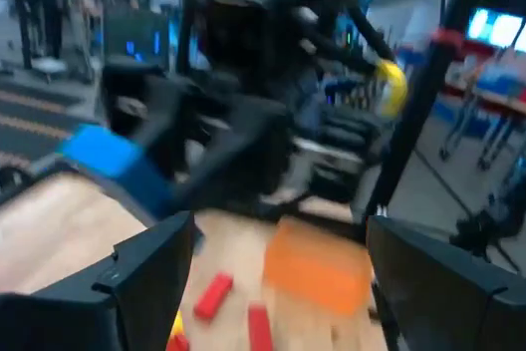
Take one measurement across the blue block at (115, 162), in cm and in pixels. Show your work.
Actual size ≈ 4.4 cm
Edge pixels: (77, 131), (167, 206)
Size in pixels = √((167 − 77)² + (206 − 131)²) = 117 px
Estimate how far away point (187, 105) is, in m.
0.197
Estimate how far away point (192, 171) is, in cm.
14.5
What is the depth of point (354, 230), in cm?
75.9
